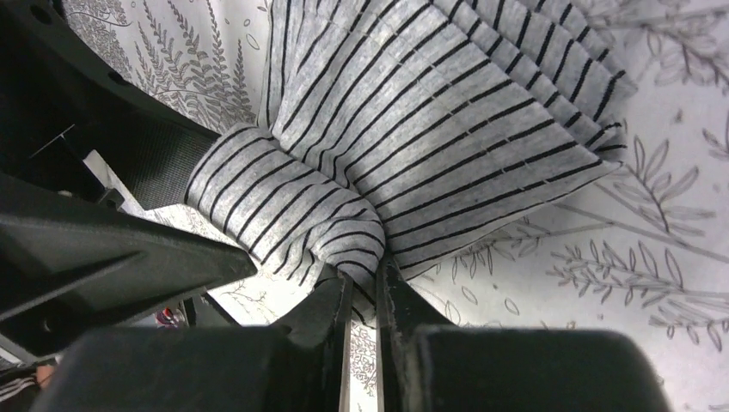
Operator: Robot, is the grey striped underwear under 3.7 centimetres from your finger tips?
Robot: Nope.
